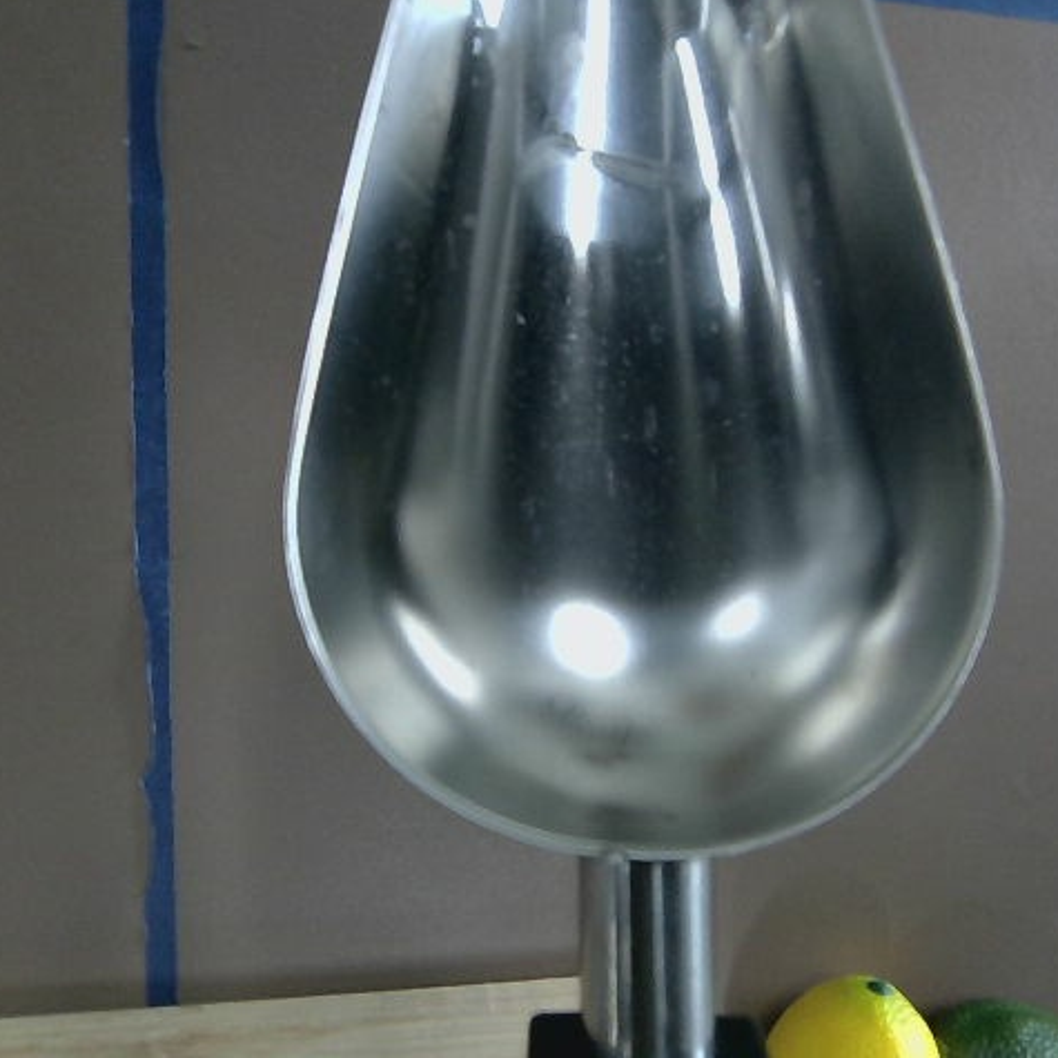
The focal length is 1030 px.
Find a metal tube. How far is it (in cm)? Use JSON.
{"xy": [647, 936], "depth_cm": 12.6}
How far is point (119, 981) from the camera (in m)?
0.34
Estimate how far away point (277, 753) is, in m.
0.33
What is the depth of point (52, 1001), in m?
0.34
